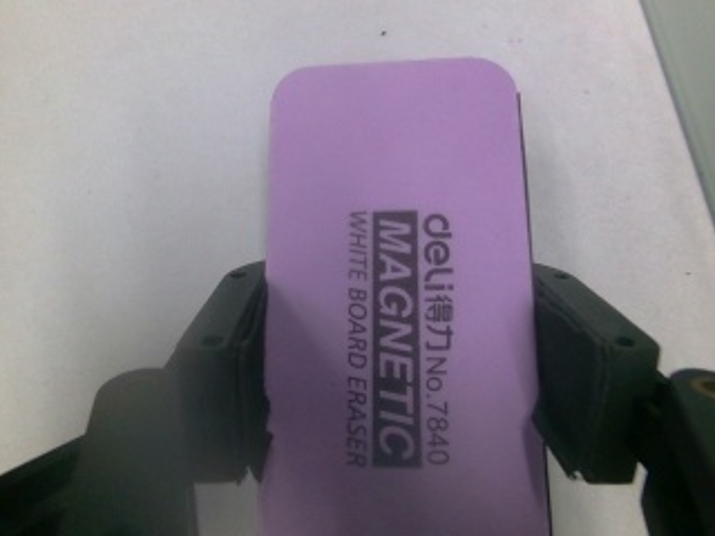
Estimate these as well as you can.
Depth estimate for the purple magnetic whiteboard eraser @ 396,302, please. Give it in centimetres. Maybe 8.3 centimetres.
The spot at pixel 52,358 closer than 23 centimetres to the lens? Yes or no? yes
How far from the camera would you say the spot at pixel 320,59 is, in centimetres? About 13.3 centimetres.
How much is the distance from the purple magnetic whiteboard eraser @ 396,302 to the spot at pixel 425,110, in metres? The distance is about 0.034 metres.
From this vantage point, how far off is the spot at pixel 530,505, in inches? About 3.1 inches.
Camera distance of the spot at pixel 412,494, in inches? Approximately 3.1 inches.
